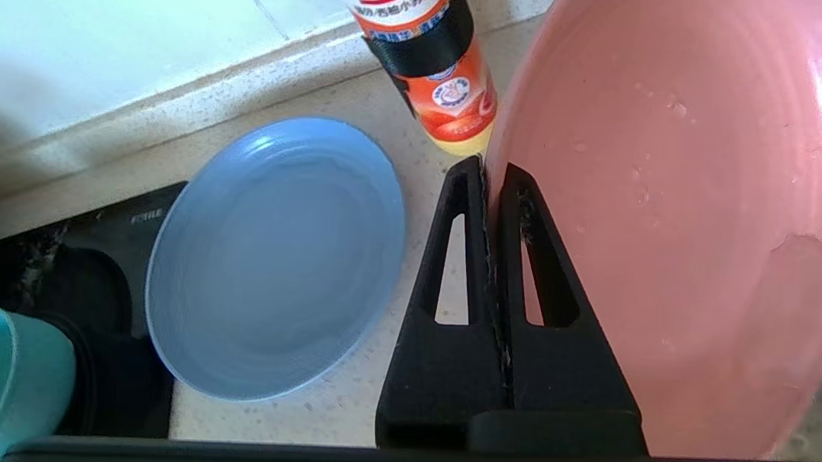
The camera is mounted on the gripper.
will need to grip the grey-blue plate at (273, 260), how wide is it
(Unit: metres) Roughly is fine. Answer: About 0.21 m, judging by the image.
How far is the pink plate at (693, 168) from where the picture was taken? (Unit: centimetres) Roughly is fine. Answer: It's about 19 cm away.
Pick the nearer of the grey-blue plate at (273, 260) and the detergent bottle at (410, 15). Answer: It looks like the detergent bottle is nearer.
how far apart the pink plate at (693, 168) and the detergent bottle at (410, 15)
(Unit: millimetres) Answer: Roughly 147 mm in a straight line.
